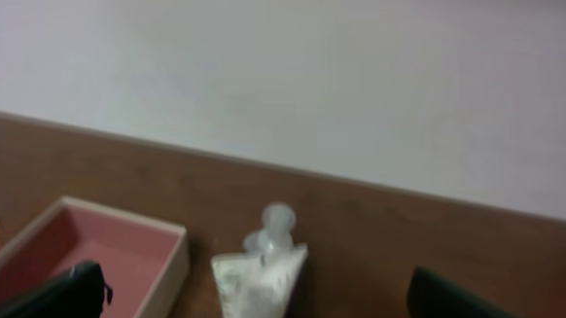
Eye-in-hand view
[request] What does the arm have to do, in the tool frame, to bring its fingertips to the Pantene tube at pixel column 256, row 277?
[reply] right by 0.1 inches; down by 4.4 inches; forward by 4.9 inches
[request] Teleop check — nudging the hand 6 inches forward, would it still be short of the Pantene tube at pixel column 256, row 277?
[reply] nope
